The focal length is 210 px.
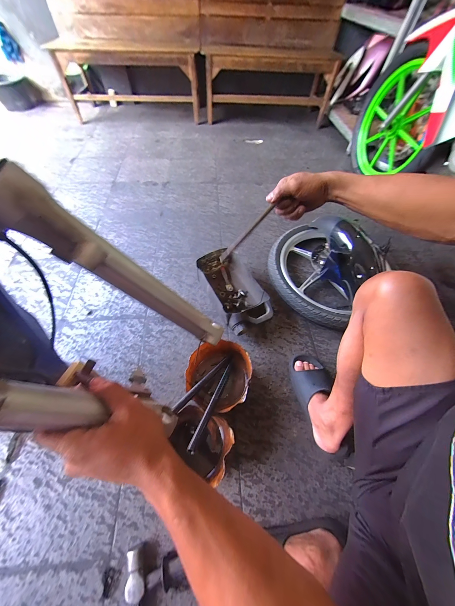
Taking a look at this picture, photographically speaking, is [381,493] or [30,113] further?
[30,113]

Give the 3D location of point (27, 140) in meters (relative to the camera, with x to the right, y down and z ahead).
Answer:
(-1.327, -1.083, 1.421)

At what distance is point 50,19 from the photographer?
1.464 m

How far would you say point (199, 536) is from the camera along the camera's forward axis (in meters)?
0.198

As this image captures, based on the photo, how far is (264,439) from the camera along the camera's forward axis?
0.596 m

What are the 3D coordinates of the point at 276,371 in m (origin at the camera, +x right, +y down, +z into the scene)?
(0.161, 0.224, 0.697)

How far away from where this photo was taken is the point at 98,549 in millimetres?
476

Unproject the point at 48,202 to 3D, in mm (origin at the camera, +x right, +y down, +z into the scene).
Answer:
(-132, -75, 158)

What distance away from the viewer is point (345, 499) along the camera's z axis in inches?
20.94

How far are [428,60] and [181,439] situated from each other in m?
1.873

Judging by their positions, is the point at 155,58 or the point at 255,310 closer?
the point at 255,310

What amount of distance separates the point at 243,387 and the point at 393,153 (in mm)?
1448

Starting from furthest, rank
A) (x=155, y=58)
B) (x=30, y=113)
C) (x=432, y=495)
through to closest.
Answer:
1. (x=30, y=113)
2. (x=155, y=58)
3. (x=432, y=495)

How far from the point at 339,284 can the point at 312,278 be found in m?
0.116

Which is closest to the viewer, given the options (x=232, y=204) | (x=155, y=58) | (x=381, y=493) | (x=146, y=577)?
(x=381, y=493)

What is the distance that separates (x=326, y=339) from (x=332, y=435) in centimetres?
32.2

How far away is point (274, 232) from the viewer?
40.86 inches

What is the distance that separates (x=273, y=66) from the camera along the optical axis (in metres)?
1.519

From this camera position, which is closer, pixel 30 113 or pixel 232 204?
pixel 232 204

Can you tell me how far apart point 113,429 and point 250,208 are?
1148 mm

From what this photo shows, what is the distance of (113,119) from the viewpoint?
169.0 centimetres

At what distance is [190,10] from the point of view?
4.605 ft

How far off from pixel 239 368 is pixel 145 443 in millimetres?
480
